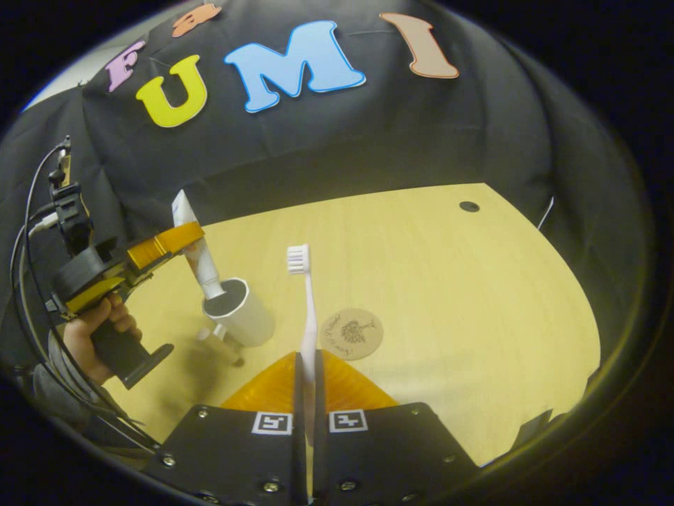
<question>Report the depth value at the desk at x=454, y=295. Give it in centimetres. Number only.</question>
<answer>31.6</answer>
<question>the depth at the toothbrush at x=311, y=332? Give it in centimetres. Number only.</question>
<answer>14.3</answer>
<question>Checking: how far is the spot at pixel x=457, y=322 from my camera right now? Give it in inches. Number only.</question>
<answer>10.9</answer>
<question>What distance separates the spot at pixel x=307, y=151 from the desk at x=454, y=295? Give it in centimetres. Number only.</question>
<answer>53.4</answer>
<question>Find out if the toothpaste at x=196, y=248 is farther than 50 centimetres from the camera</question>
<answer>No.</answer>
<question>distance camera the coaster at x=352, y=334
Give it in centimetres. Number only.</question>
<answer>28.9</answer>
